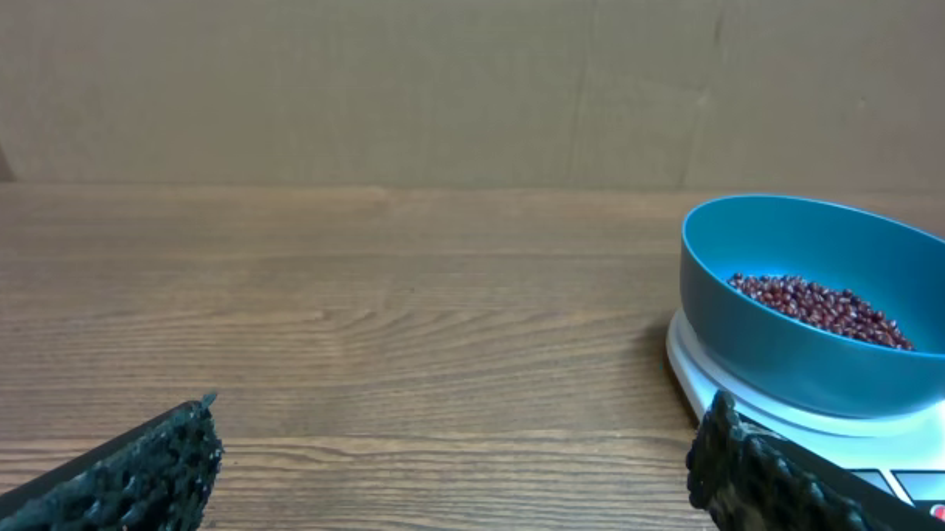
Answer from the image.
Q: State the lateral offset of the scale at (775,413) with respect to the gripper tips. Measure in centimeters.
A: 16.9 cm to the right or so.
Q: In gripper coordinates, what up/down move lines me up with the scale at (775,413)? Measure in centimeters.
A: The gripper's vertical error to the scale at (775,413), expressed in its own frame, is 12.7 cm down.
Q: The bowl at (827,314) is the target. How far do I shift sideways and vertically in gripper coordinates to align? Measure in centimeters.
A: The alignment correction needed for the bowl at (827,314) in gripper coordinates is 23.3 cm to the right and 10.4 cm down.
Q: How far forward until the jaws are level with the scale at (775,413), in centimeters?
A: About 13.7 cm.
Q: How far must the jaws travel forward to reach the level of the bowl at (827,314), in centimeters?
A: Approx. 20.1 cm.
